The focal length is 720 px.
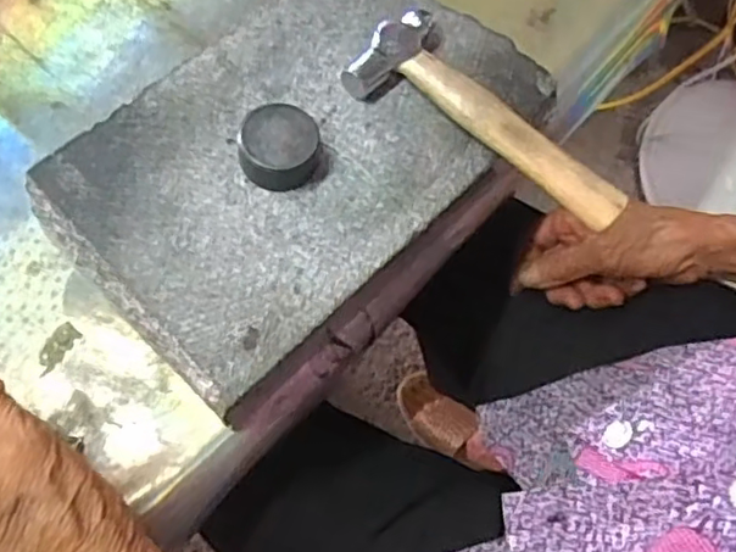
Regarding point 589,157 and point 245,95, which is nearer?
point 245,95

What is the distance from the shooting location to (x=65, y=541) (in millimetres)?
260

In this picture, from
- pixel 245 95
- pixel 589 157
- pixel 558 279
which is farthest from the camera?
pixel 589 157

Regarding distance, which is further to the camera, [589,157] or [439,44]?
[589,157]

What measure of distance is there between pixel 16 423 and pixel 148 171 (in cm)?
13.8

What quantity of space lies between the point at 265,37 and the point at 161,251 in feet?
0.453

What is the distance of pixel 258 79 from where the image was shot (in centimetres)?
37.8

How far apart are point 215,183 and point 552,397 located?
8.60 inches

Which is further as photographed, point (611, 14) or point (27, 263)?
point (611, 14)

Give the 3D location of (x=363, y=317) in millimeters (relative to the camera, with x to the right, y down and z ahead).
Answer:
(-3, 23, 398)

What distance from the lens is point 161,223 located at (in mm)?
337

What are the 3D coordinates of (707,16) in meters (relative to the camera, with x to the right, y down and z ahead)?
(0.572, -0.439, 1.250)

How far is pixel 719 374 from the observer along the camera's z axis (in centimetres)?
32.5

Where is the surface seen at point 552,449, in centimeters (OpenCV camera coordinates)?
(9.5, 8.9, 37.7)

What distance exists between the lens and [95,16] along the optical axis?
0.455 meters

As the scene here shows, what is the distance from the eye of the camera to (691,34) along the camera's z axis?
1309 mm

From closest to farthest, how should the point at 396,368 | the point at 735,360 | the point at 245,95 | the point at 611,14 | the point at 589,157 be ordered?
the point at 735,360 < the point at 245,95 < the point at 611,14 < the point at 396,368 < the point at 589,157

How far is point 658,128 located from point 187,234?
975 millimetres

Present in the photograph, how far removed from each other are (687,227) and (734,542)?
220 millimetres

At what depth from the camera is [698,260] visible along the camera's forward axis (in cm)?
42.9

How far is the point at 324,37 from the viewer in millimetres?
393

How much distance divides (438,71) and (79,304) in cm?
22.6

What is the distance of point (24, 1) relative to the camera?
17.96 inches
